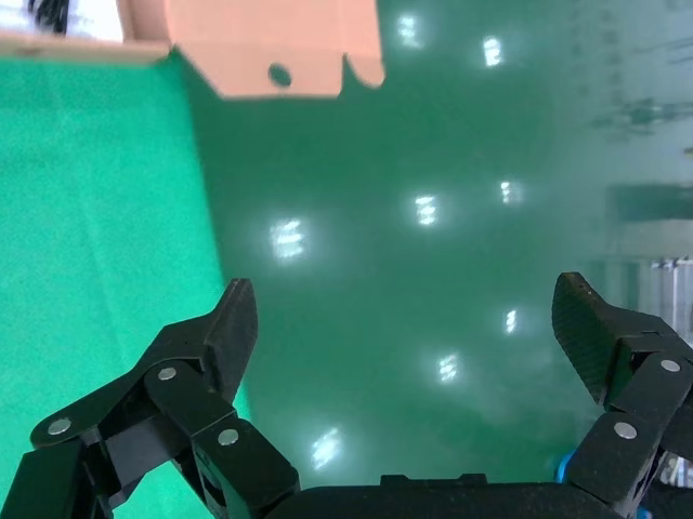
Camera-to-surface at <44, 493> range?
[A] 7.6 centimetres
[B] 11.7 centimetres
-> [A] 7.6 centimetres
What's the distance from my viewpoint to the surface at <190, 408>?
[A] 20.7 centimetres
[B] 9.1 centimetres
[C] 6.0 centimetres
[D] 13.7 centimetres
-> [B] 9.1 centimetres
Not the pixel distance, the real one: how far is the surface at <211, 442> from the surface at <190, 408> in cm?
-> 1.2 centimetres
The surface at <574, 316> — depth?
[A] 8.8 centimetres
[B] 13.2 centimetres
[C] 20.0 centimetres
[D] 5.8 centimetres
-> [B] 13.2 centimetres
distance camera the surface at <211, 442>
[A] 8.2 centimetres
[B] 3.8 centimetres
[C] 12.0 centimetres
[D] 5.6 centimetres
-> [A] 8.2 centimetres
I want to know how far the surface at <51, 483> is from the camera.
[A] 7.7 centimetres
[B] 4.0 centimetres
-> [A] 7.7 centimetres
What's the camera's distance to the surface at <118, 470>?
[A] 15.8 centimetres
[B] 5.8 centimetres
[C] 9.6 centimetres
[D] 3.5 centimetres
-> [C] 9.6 centimetres
